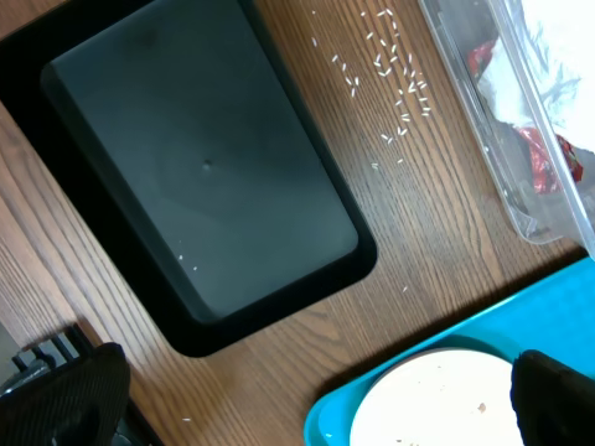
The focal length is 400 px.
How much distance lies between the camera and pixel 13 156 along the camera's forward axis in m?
0.337

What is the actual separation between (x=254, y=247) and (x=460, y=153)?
0.192 m

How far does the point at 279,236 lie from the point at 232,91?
124 millimetres

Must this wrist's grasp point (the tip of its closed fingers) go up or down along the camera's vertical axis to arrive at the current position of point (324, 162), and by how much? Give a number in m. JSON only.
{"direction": "up", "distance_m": 0.084}

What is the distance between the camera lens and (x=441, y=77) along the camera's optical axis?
1.043 ft

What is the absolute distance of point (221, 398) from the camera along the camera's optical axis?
15.21 inches

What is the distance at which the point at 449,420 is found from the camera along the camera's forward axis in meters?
0.381

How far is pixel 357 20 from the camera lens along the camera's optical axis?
30.9 centimetres

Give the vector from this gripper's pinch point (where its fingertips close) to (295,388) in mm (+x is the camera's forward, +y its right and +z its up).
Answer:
(289, -7, -124)

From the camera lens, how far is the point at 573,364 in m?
0.372

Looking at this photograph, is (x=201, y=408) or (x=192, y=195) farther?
(x=201, y=408)

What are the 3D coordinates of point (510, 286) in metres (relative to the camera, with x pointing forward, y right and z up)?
(0.358, 0.196, -0.059)

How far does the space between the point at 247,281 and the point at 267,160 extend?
10.8 centimetres

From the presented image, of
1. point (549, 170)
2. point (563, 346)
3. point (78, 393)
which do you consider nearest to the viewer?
point (78, 393)

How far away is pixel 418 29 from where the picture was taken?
310 millimetres

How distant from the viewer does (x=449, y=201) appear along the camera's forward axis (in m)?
0.341

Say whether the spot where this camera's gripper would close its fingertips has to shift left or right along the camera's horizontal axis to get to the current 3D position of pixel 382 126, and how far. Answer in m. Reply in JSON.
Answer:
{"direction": "right", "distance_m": 0.065}

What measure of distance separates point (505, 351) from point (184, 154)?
13.49 inches

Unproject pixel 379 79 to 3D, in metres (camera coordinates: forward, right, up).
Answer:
(0.319, 0.066, 0.115)

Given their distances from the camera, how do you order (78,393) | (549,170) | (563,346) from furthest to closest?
(563,346) > (549,170) > (78,393)

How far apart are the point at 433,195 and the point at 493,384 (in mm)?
194

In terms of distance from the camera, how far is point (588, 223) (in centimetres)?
23.7

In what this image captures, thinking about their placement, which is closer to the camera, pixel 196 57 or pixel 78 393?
pixel 78 393

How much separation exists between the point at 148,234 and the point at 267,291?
4.43 inches

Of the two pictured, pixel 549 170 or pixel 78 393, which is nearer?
pixel 78 393

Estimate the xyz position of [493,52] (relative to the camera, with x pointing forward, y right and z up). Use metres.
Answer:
(0.280, 0.142, 0.123)

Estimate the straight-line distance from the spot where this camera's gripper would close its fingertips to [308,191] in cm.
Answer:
25.1
